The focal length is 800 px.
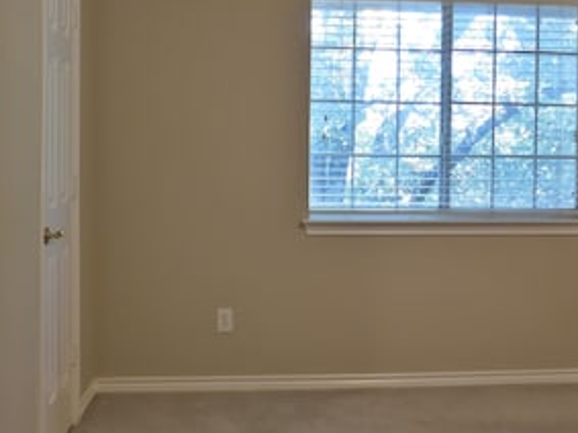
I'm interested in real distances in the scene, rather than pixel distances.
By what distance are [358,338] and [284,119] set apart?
3.91 feet

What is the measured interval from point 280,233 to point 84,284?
3.23 ft

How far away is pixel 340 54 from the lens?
4.07 m

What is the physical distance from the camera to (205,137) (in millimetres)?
4058

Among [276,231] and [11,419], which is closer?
[11,419]

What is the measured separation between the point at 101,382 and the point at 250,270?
924 mm

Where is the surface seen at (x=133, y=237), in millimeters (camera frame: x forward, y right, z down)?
(4094, -775, 103)

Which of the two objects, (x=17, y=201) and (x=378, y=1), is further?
(x=378, y=1)

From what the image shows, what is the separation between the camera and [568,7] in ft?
13.4

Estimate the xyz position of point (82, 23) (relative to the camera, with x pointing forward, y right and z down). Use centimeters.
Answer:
(362, -92, -87)

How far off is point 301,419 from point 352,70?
1.75 meters

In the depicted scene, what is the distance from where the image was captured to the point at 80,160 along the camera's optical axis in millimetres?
3633

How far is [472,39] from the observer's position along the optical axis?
4096mm

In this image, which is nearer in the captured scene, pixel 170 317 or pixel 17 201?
pixel 17 201

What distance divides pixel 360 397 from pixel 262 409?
51 centimetres

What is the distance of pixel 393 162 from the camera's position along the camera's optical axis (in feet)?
13.6

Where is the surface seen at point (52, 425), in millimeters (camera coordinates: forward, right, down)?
(3247, -922, 816)

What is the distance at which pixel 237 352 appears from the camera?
13.6 ft

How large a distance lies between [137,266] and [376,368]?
1334 mm

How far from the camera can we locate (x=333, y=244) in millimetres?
4112

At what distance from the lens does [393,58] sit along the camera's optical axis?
4095mm
